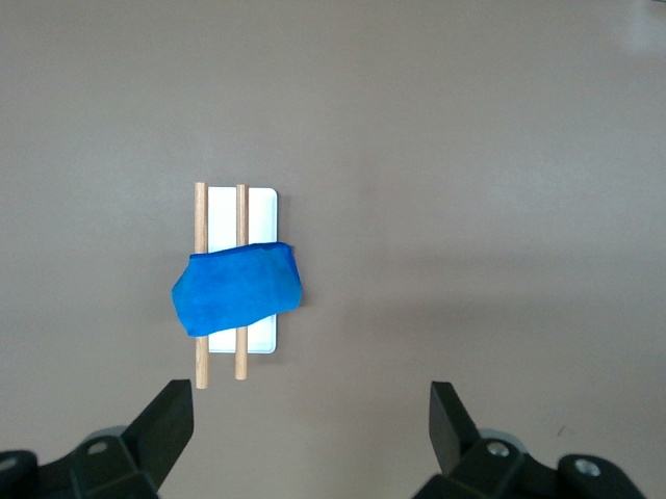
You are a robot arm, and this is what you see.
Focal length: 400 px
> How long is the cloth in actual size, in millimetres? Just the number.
159
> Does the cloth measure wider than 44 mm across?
Yes.
